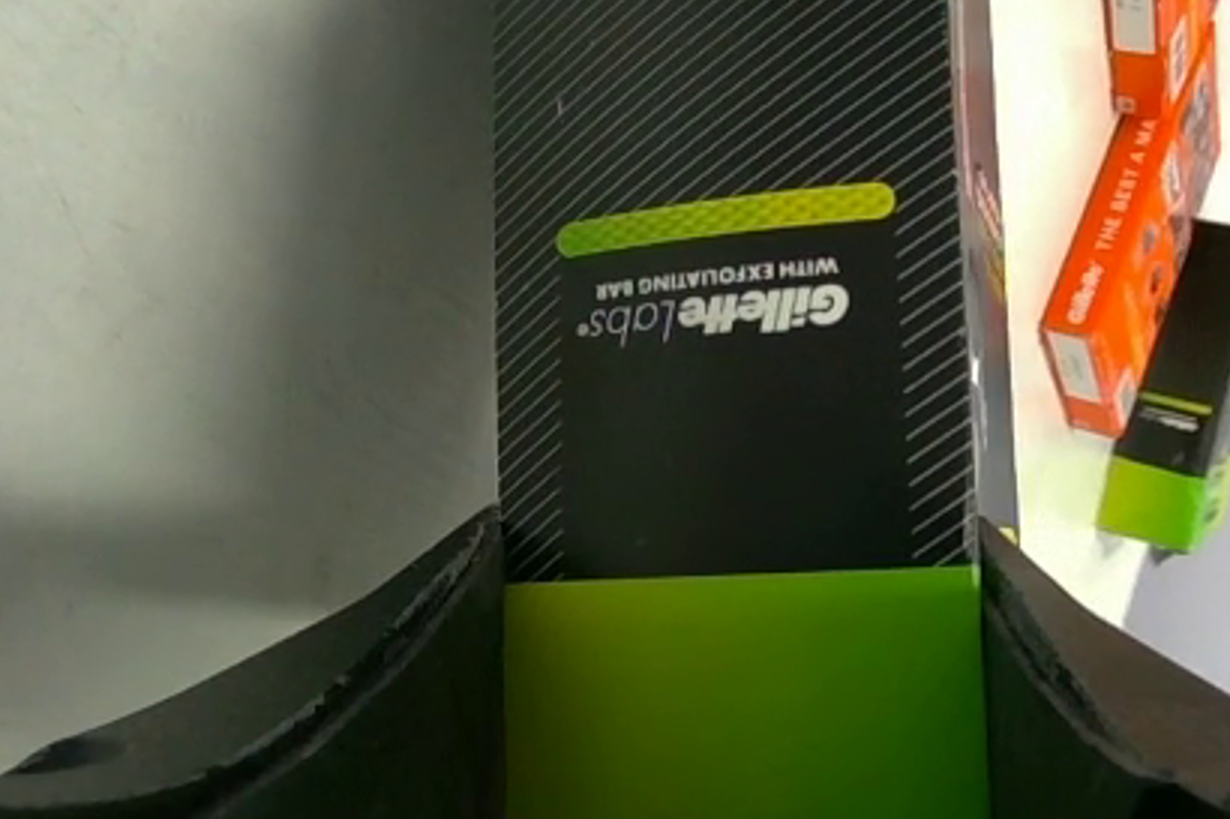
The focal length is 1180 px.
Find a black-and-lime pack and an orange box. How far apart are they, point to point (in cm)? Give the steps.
Black-and-lime pack: at (751, 334), depth ≈ 12.5 cm
Orange box: at (1105, 313), depth ≈ 49.1 cm
Difference in the image plane ≈ 13.8 cm
Depth difference = 49.1 - 12.5 = 36.6 cm
Distance = sqrt(difference in the image plane^2 + depth difference^2) = sqrt(13.8^2 + 36.6^2) = 39.1 cm
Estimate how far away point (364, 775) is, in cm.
8.5
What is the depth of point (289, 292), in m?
0.172
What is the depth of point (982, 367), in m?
0.125
